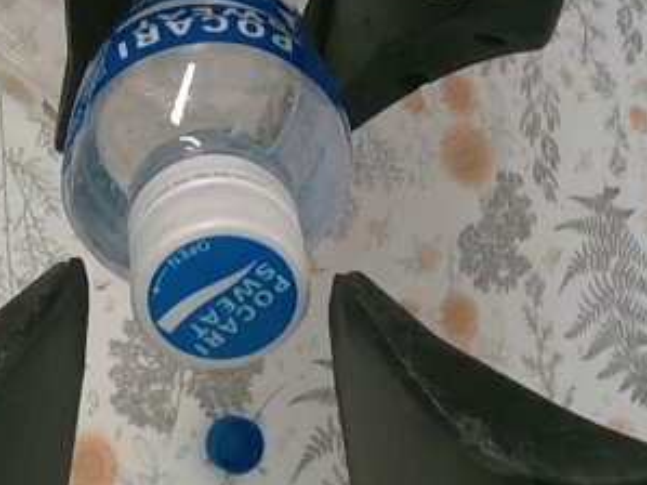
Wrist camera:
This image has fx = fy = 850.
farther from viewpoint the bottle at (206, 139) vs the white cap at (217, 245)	the bottle
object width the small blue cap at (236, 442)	3 centimetres
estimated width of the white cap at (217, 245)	3 centimetres
